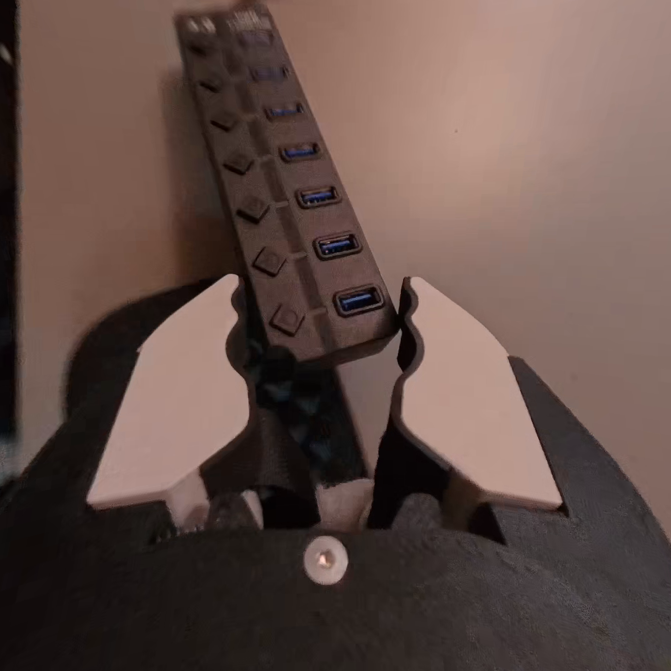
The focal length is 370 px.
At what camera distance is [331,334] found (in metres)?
0.126

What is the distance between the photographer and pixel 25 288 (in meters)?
0.175

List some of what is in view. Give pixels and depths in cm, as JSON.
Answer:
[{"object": "long black hub", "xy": [280, 187], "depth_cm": 13.7}, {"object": "worktop", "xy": [554, 101], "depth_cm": 20.8}]

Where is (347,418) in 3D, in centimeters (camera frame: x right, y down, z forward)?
(0.5, 3.9, 18.6)

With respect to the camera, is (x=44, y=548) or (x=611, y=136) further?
(x=611, y=136)

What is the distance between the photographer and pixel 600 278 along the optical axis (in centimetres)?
21.9

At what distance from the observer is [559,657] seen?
46 mm

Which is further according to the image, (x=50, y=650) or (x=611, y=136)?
(x=611, y=136)

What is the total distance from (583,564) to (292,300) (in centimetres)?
9.7

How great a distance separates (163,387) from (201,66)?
143 millimetres

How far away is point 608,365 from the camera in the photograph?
22.3 centimetres

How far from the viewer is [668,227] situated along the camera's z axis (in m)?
0.223

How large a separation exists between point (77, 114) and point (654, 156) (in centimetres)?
32.4

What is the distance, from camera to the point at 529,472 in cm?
6.9

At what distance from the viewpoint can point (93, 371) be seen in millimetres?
166

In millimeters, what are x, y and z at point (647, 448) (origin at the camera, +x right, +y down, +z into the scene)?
(181, 63, 228)

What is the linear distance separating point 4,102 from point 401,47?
0.218 m

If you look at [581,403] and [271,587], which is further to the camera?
[581,403]
